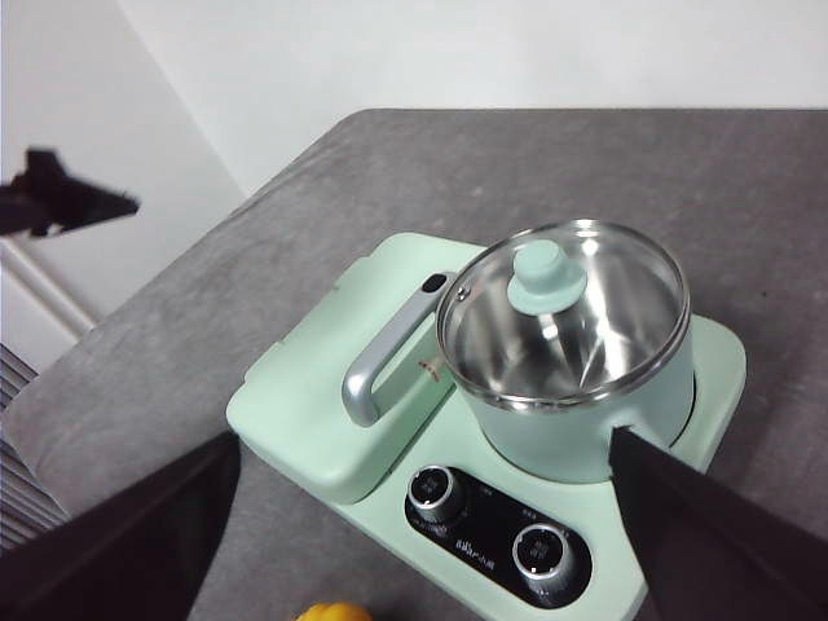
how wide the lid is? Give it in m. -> I'd put it at 0.152 meters.
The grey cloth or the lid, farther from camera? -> The grey cloth, it's more distant.
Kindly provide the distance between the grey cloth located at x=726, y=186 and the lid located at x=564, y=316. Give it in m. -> Approximately 0.363 meters.
